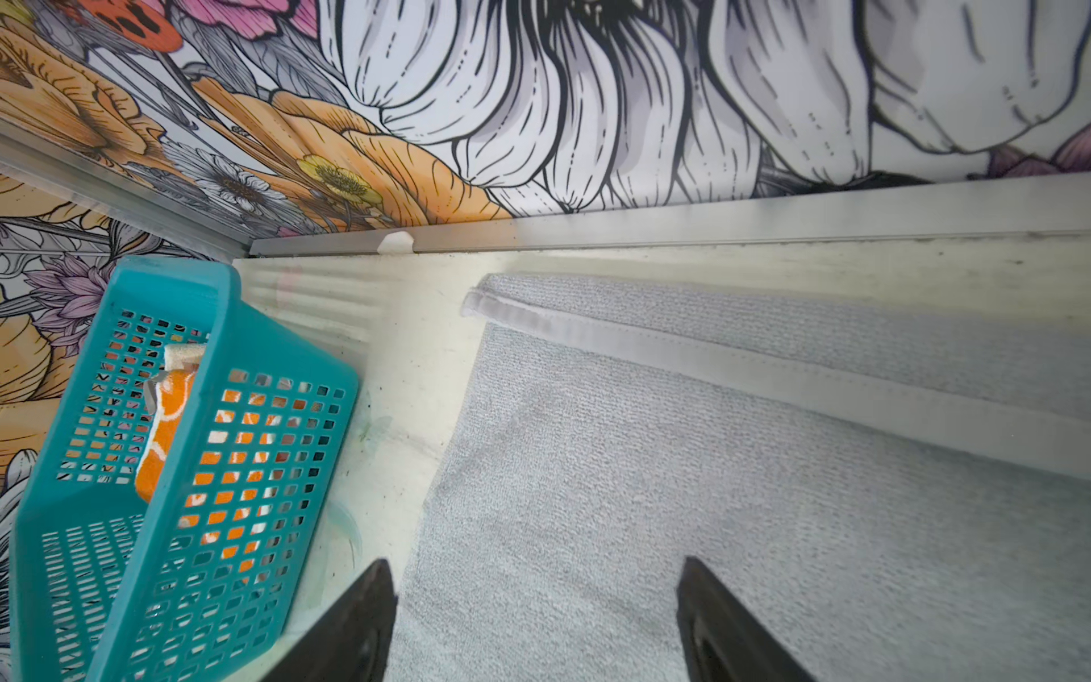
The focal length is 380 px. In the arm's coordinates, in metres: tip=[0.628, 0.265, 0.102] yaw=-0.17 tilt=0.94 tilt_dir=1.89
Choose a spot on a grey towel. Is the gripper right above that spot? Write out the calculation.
Grey towel: pixel (907, 557)
Spot straight below the gripper: (637, 545)
Gap right in the image ≈ 0.085 m
Gap up in the image ≈ 0.000 m
Image right, in the arm's axes = (cos(yaw), sin(yaw)) = (cos(-0.17), sin(-0.17)) = (0.986, -0.169)
Image up, in the arm's axes = (-sin(yaw), cos(yaw)) = (0.169, 0.986)
Move = gap right × image right + gap up × image up = 0.085 × (0.986, -0.169) + 0.000 × (0.169, 0.986) = (0.084, -0.014) m
Target = tip + move = (0.628, 0.265) + (0.084, -0.014) = (0.712, 0.251) m
Length of the move = √(0.084² + (-0.014)²) = 0.085 m
Lined up (within 0.02 m)? 0.085 ≥ 0.02, so no
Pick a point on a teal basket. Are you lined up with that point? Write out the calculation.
Teal basket: pixel (153, 590)
Spot straight below the gripper: (637, 545)
Gap right in the image ≈ -0.211 m
Gap up in the image ≈ -0.020 m
Image right, in the arm's axes = (cos(yaw), sin(yaw)) = (cos(-0.17), sin(-0.17)) = (0.986, -0.169)
Image up, in the arm's axes = (-sin(yaw), cos(yaw)) = (0.169, 0.986)
Move = gap right × image right + gap up × image up = -0.211 × (0.986, -0.169) + (-0.020) × (0.169, 0.986) = (-0.211, 0.016) m
Target = tip + move = (0.628, 0.265) + (-0.211, 0.016) = (0.417, 0.281) m
Length of the move = √((-0.211)² + 0.016²) = 0.212 m
Lined up (within 0.02 m)? 0.212 ≥ 0.02, so no
